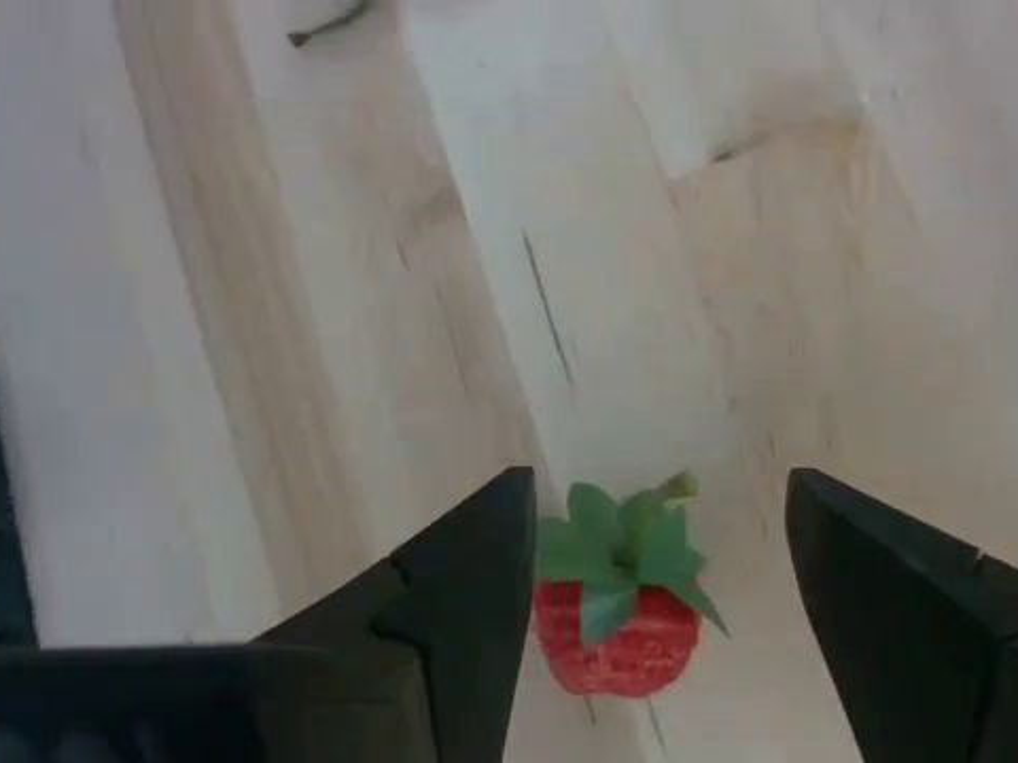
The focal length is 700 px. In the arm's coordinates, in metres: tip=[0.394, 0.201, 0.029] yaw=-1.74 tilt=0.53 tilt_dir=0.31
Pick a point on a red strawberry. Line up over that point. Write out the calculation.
Red strawberry: at (616, 632)
Going straight down, the gripper lands at: (708, 489)
Offset right in the picture ≈ -0.013 m
Offset up in the picture ≈ -0.024 m
Picture right, in the arm's axes = (cos(yaw), sin(yaw)) = (cos(-1.74), sin(-1.74)) = (-0.168, -0.986)
Picture up, in the arm's axes = (-sin(yaw), cos(yaw)) = (0.986, -0.168)
Move = offset right * picture right + offset up * picture up = -0.013 * (-0.168, -0.986) + (-0.024) * (0.986, -0.168) = (-0.021, 0.017) m
Target = tip + move = (0.394, 0.201) + (-0.021, 0.017) = (0.373, 0.218) m
Distance to move = sqrt((-0.021)^2 + 0.017^2) = 0.027 m
Lined up already (within 0.02 m)? 0.027 >= 0.02, so no
